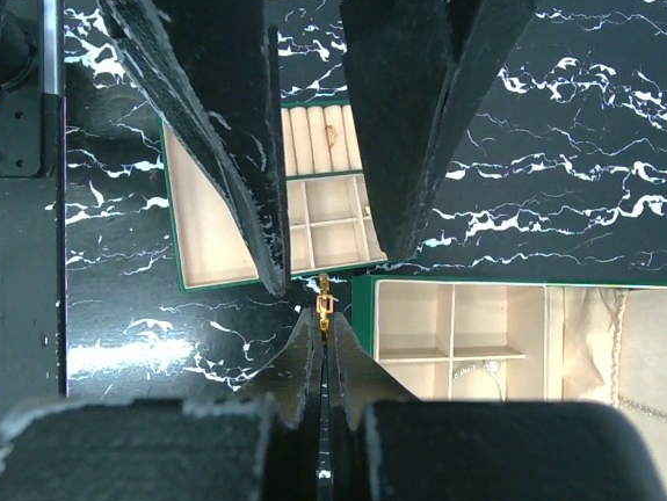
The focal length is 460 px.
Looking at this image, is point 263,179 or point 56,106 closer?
point 263,179

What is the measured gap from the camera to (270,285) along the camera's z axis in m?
0.123

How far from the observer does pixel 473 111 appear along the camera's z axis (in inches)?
4.07

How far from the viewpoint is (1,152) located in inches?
14.19

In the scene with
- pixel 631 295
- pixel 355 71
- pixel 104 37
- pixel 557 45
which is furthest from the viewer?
pixel 557 45

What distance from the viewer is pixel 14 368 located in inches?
14.13

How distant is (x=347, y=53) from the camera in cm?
13.2

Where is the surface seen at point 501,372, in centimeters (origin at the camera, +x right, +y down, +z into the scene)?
(17.1, 12.4, 45.8)

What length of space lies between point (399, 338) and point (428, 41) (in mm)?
368

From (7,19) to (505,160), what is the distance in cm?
45.7

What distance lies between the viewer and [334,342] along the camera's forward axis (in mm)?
110

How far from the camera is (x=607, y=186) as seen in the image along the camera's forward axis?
1.686 ft

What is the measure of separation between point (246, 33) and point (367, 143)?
0.068 m

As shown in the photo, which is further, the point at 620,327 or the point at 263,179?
the point at 620,327

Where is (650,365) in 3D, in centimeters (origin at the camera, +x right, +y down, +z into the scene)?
(25.1, 9.1, 35.6)

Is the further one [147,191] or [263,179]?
[147,191]

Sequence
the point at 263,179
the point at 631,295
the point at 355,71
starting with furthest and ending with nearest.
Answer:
the point at 631,295
the point at 355,71
the point at 263,179

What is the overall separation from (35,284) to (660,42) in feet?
2.347

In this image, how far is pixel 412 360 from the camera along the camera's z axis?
16.00 inches

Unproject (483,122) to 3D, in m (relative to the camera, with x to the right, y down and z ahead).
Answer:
(0.157, -0.134, 0.480)

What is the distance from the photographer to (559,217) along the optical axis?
496 mm

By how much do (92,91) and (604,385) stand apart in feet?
1.652

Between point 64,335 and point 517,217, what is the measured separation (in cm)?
44.7
